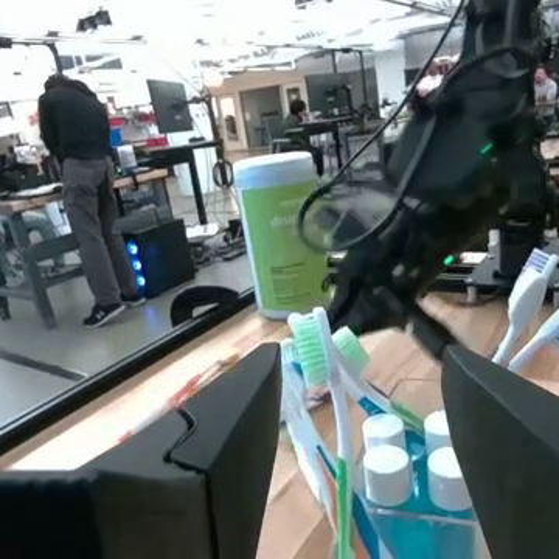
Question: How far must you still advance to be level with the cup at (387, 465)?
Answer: About 10.6 cm

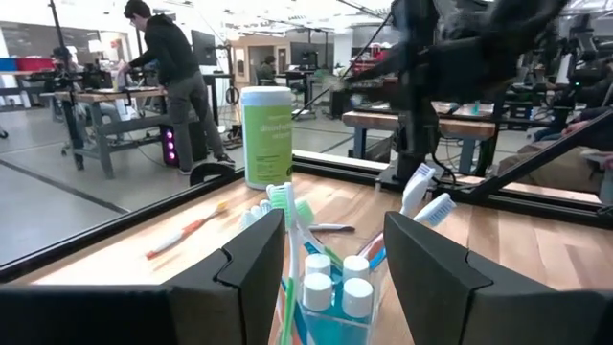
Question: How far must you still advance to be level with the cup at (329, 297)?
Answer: About 10.3 cm

